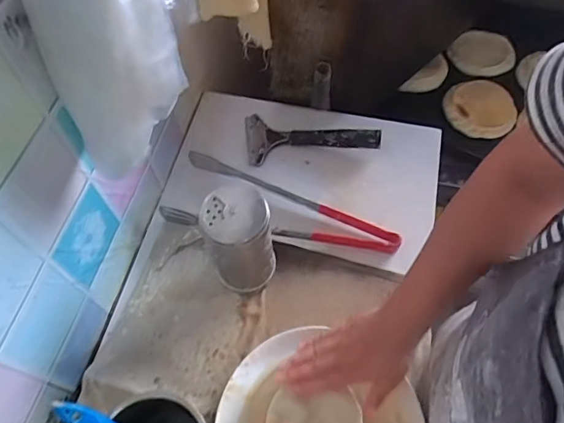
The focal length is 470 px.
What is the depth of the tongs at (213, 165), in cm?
66.7
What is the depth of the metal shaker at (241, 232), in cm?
56.4
